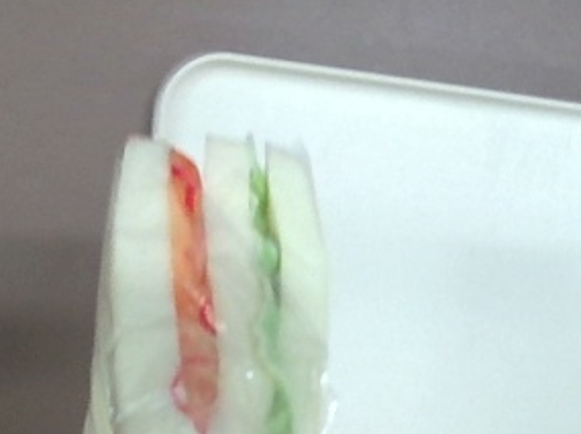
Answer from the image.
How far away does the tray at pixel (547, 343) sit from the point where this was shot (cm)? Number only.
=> 45.9
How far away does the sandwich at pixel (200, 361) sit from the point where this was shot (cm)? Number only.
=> 16.1
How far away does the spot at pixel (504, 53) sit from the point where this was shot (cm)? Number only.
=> 44.6
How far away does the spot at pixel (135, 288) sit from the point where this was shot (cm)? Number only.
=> 17.1
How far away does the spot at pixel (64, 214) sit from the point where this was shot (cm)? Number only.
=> 42.5
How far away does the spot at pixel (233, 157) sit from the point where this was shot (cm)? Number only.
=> 19.7
